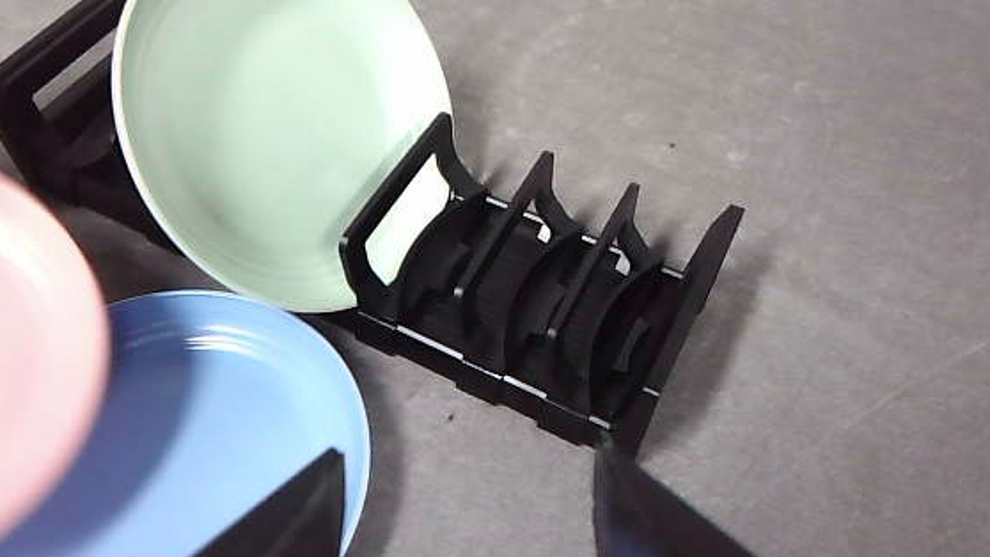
Operator: How far is it, along the gripper's heading, from the fingertips to the green plate at (279, 71), in cm? Number only.
Robot: 33.5
Operator: teleop check: sideways distance from claw to the black dish rack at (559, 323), in cm? Number only. Count right as positive.
Robot: 4.1
Operator: Where is the blue plate at (231, 394) left-right relative to the gripper fingers, and how far, in cm? Number only. Use signs: + is right.
Robot: -11.9
Operator: Would a 30 centimeters advance of the TCP along its approach vector fall short of the black dish rack?
Robot: No.
Operator: Estimate the camera's range to the blue plate at (231, 394). Report lengths in cm. Number only.
Robot: 40.9
Operator: Sideways adjustment for the green plate at (279, 71), in cm? Number only. Use signs: + is right.
Robot: -9.9
